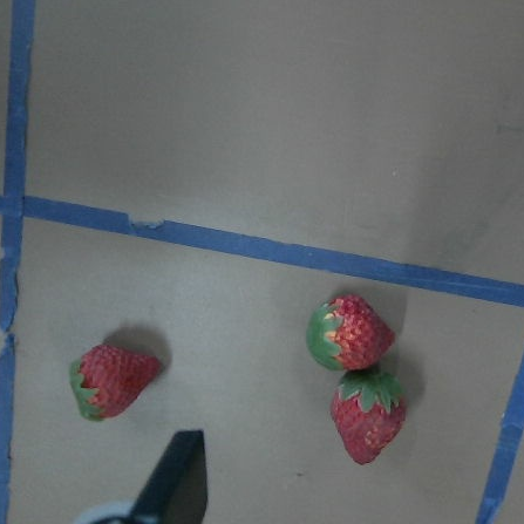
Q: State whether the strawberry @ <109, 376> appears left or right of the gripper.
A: left
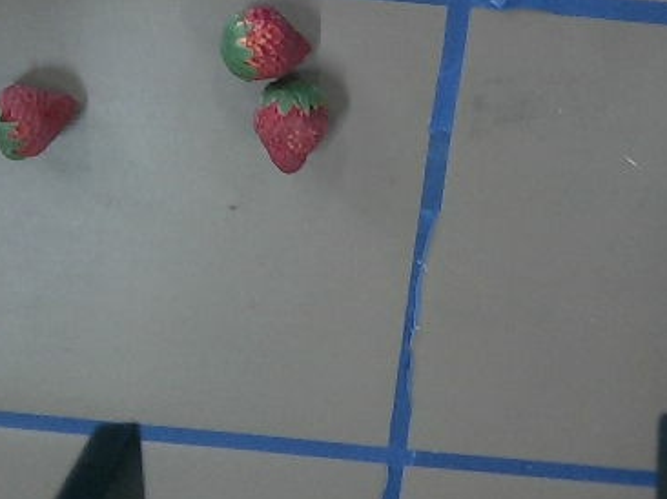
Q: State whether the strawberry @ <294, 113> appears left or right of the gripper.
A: left
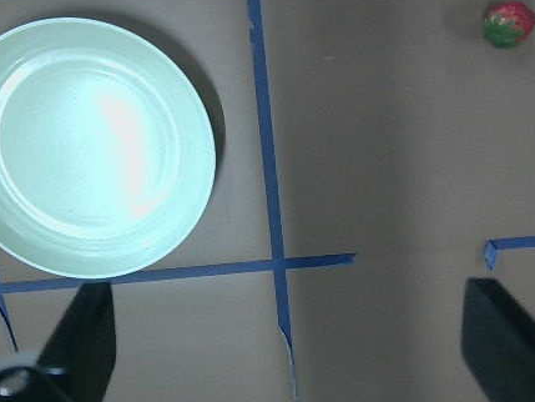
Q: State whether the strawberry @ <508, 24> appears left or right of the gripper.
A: right
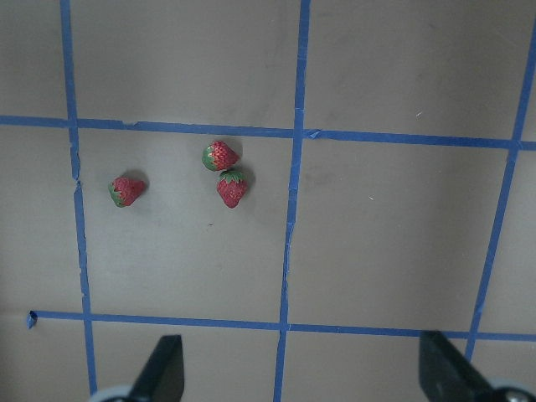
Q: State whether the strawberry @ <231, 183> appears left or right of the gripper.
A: left
